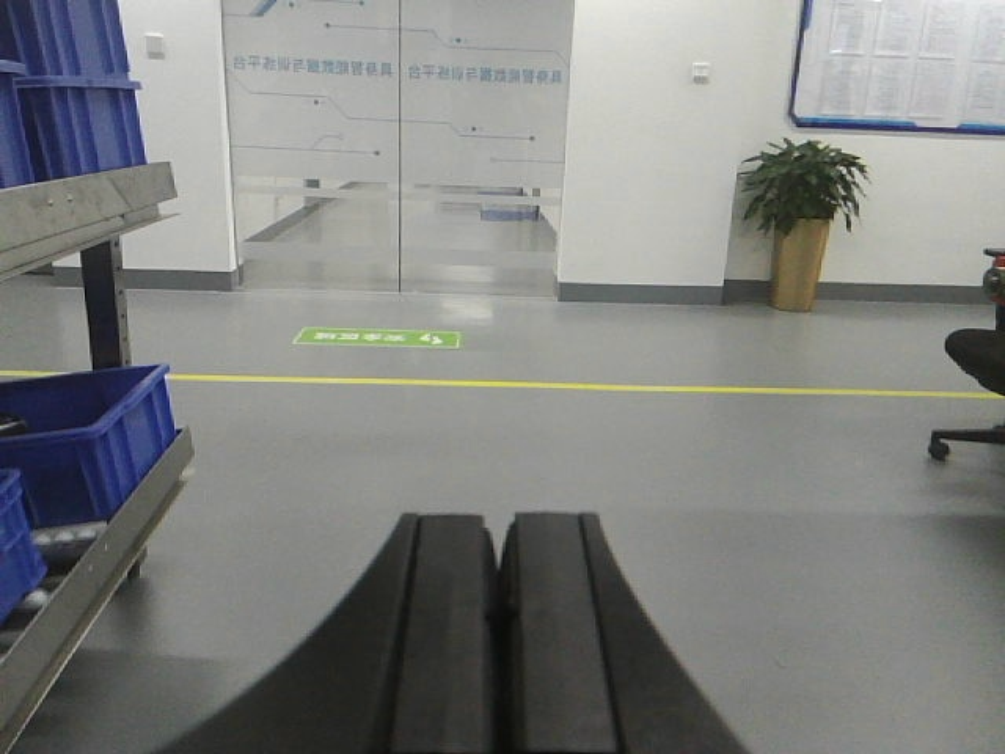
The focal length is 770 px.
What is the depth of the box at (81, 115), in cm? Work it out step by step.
Physical size ≈ 13.7 cm
Endpoints: (76, 77), (89, 172)
Size in the image = √((89 − 76)² + (172 − 77)²) = 96 px
Distance from the camera = focal length × physical size / size in the image = 770 × 13.7 / 96 = 109.9 cm
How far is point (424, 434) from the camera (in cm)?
252.4
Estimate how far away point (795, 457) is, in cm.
245.3
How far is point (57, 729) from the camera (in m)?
1.288
